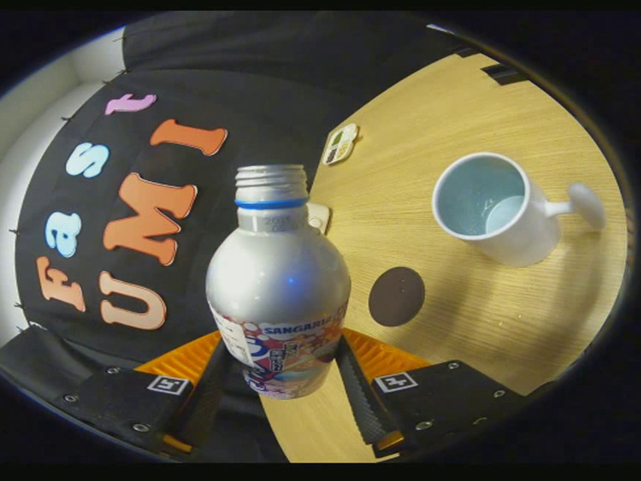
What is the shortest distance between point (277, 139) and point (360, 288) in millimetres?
595

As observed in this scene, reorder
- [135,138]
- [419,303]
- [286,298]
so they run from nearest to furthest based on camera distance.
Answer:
[286,298] < [419,303] < [135,138]

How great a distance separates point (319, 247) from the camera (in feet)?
0.306

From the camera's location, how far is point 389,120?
32.6cm

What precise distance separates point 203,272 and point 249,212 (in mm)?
675

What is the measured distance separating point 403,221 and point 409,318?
11.7 cm

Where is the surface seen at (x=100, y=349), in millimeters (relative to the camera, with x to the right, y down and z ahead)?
(-777, 467, 517)

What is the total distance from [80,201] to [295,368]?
32.52 inches

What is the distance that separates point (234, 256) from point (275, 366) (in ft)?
0.204

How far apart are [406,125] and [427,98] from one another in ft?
0.195

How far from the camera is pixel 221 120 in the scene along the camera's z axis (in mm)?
594

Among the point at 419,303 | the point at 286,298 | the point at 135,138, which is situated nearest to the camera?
the point at 286,298

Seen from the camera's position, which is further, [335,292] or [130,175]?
[130,175]

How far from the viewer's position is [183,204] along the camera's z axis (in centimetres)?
60.2

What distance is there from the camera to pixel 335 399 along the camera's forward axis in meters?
0.235

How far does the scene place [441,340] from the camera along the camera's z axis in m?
0.169

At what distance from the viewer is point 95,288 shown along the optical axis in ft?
1.680

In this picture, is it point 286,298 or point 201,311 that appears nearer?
point 286,298

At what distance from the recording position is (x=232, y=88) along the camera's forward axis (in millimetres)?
577

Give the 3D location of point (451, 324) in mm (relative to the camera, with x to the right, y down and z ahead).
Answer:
(112, 76, 168)

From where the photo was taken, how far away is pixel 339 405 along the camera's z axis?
0.737 ft

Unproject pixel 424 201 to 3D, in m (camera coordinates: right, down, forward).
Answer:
(0.112, -0.047, 0.236)

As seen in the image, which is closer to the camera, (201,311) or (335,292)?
(335,292)
